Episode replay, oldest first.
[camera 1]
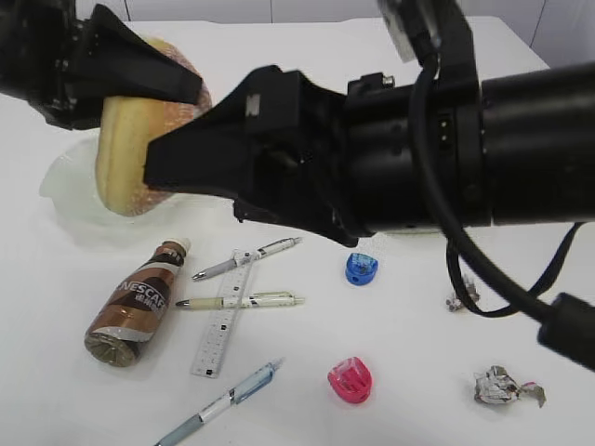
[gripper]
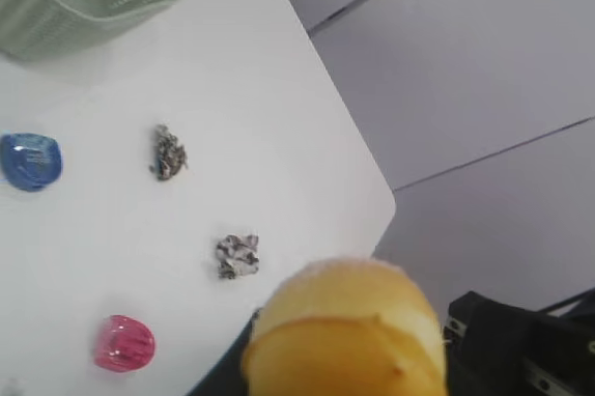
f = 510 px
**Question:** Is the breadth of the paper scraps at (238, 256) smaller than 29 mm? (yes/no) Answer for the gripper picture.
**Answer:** no

